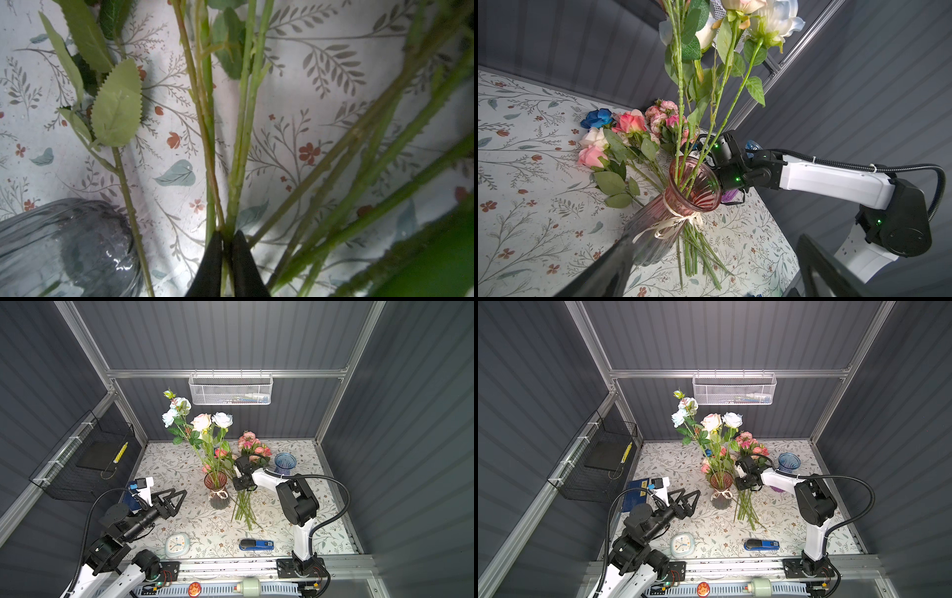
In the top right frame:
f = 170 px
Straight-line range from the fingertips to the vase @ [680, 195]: 0.142 metres.
